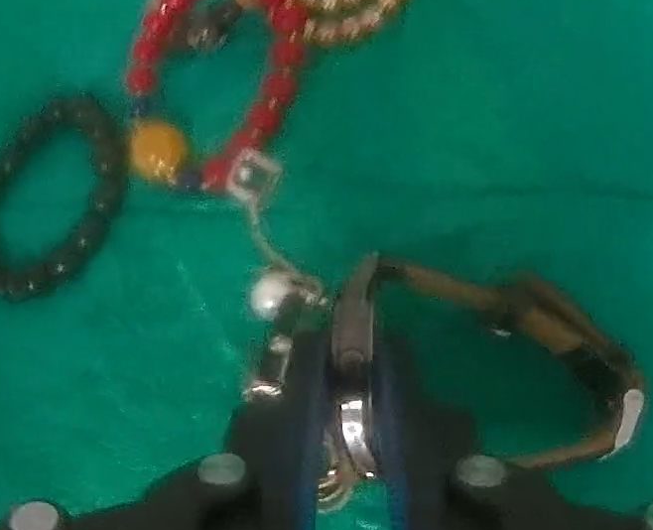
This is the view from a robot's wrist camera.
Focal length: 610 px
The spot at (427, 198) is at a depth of 16 centimetres.
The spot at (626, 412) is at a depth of 12 centimetres.
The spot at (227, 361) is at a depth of 17 centimetres.
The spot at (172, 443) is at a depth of 17 centimetres.
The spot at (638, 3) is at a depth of 15 centimetres.
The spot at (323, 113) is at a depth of 17 centimetres.
